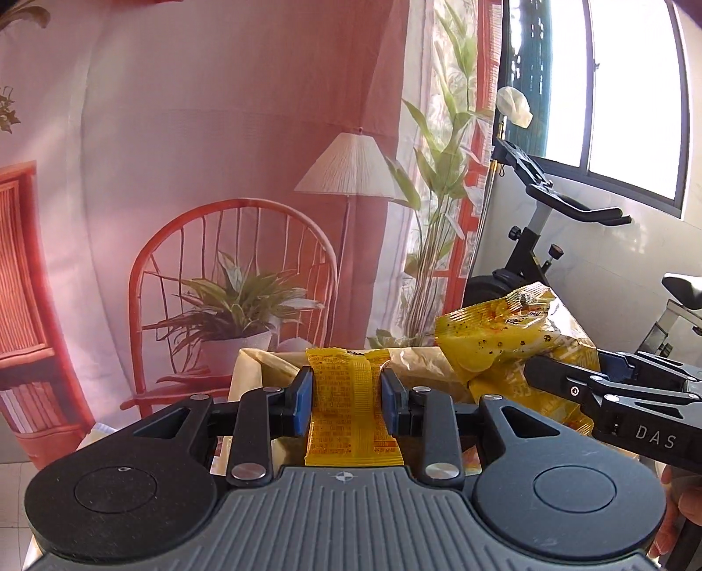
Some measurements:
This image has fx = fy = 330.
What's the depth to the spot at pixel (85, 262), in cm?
37.0 centimetres
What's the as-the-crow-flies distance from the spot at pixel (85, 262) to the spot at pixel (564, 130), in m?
1.748 metres
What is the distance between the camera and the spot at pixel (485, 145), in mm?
787 millimetres
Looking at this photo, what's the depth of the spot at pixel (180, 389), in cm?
55.6 centimetres
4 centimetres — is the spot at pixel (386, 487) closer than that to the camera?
no
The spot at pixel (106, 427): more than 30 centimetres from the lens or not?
yes
